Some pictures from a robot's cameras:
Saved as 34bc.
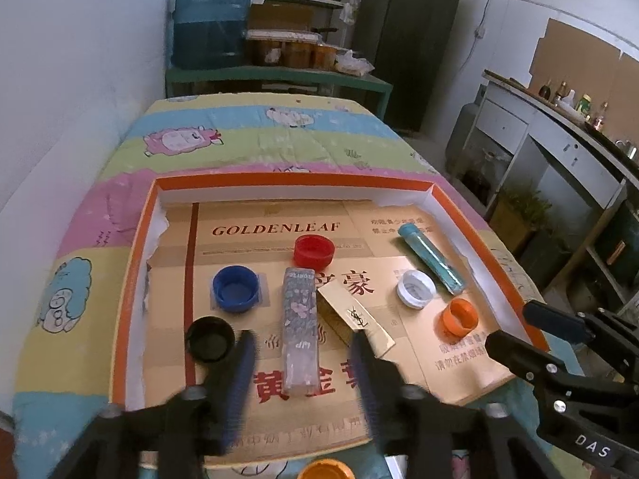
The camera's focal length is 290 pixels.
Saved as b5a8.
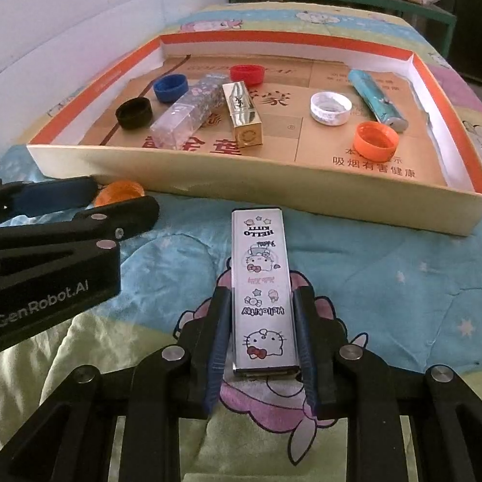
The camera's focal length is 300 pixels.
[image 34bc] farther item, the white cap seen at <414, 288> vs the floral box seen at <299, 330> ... the white cap
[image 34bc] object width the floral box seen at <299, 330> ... 0.021 metres
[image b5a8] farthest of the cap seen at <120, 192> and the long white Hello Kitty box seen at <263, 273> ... the cap
